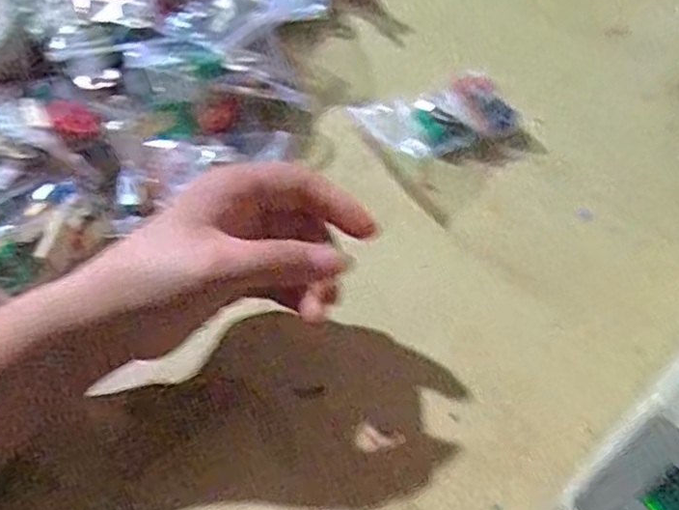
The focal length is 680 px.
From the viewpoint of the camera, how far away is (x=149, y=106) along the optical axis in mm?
460

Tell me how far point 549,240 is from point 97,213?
293mm

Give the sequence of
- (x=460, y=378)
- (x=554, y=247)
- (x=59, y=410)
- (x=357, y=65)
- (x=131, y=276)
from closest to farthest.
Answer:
1. (x=131, y=276)
2. (x=59, y=410)
3. (x=460, y=378)
4. (x=554, y=247)
5. (x=357, y=65)

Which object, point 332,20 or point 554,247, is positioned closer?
point 554,247

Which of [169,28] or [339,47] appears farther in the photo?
[339,47]

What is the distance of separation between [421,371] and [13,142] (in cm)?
28.6

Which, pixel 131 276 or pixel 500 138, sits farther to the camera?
pixel 500 138

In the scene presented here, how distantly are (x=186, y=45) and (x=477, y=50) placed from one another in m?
0.224

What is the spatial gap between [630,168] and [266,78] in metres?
0.263

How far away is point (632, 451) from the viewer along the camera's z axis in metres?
0.334

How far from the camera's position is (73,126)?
1.434ft

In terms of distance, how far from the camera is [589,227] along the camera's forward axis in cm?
46.0

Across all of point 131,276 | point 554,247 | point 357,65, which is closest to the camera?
point 131,276

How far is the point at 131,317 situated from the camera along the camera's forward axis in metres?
0.321

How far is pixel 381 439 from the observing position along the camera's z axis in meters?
0.379

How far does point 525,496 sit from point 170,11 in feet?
1.286

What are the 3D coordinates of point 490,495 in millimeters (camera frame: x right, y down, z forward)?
(83, 131, 364)

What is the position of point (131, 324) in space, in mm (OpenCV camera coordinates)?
(-100, 33, 326)

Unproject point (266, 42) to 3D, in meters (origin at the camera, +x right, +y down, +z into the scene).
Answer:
(-0.049, -0.145, 0.468)

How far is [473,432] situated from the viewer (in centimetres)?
38.3

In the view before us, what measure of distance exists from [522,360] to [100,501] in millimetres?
260

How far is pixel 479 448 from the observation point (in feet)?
1.241

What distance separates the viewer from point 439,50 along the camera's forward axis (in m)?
0.533
